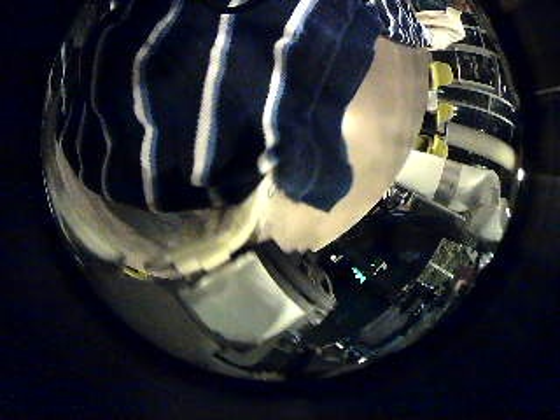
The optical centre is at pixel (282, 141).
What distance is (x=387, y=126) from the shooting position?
10.3 cm

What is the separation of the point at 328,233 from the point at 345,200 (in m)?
0.036

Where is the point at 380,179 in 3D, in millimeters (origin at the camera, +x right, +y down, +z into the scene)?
(105, 40, 117)

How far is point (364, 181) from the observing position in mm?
103

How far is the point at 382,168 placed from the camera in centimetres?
11.4

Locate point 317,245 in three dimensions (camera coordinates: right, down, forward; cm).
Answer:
(3.3, 9.7, 10.0)

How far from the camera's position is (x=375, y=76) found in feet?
0.277

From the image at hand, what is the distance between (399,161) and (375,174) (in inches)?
2.70

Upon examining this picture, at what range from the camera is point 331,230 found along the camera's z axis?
0.101 metres

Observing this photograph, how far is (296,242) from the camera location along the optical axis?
87 millimetres

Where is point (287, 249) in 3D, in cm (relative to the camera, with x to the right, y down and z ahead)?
(0.5, 8.5, 8.6)

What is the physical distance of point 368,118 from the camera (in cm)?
8.8

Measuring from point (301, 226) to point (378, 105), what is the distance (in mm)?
112

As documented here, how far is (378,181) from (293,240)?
4.08 inches

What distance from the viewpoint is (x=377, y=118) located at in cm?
9.3

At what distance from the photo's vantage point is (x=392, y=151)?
0.386 ft
